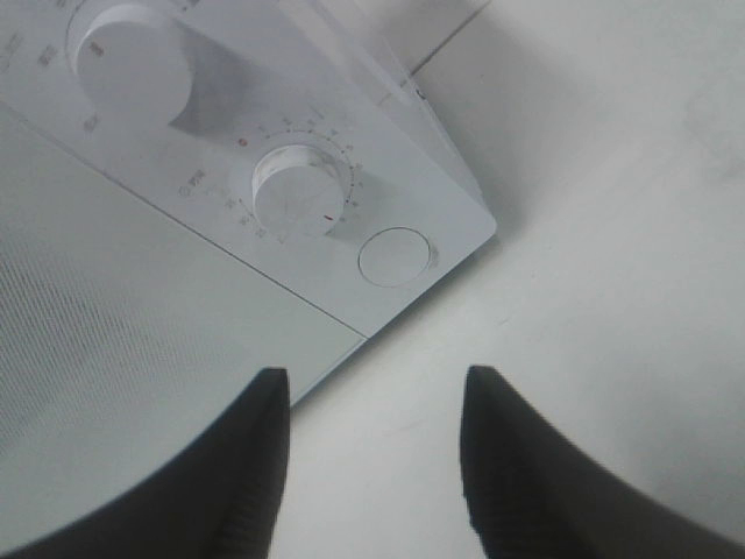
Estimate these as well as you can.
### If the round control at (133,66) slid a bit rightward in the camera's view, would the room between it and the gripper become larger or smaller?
smaller

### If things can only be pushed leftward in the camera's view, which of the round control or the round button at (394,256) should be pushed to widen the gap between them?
the round control

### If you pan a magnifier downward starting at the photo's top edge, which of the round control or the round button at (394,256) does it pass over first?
the round control

